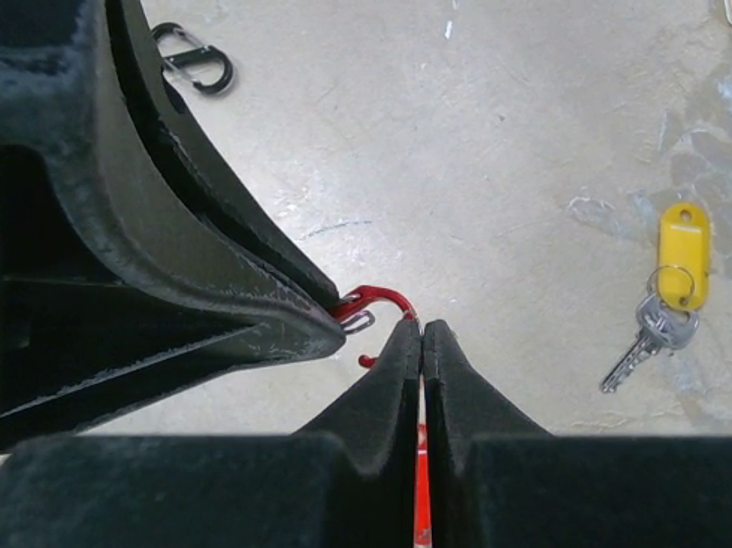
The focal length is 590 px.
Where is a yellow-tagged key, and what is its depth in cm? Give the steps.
Pixel: (683, 227)
Opposite edges: (682, 310), (685, 204)
Span in pixels = sqrt((685 - 682)^2 + (310 - 204)^2) = 106 px
Actual span ≈ 4.9 cm
Depth = focal length * actual span / span in pixels = 590 * 4.9 / 106 = 27.3 cm
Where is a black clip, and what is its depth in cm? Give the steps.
Pixel: (205, 53)
Opposite edges: (178, 73), (202, 42)
Span in pixels = sqrt((202 - 178)^2 + (73 - 42)^2) = 39 px
Actual span ≈ 2.0 cm
Depth = focal length * actual span / span in pixels = 590 * 2.0 / 39 = 30.3 cm
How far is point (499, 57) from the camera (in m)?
0.285
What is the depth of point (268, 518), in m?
0.031
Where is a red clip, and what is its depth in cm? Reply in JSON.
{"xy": [348, 312], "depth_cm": 15.9}
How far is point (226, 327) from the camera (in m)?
0.122
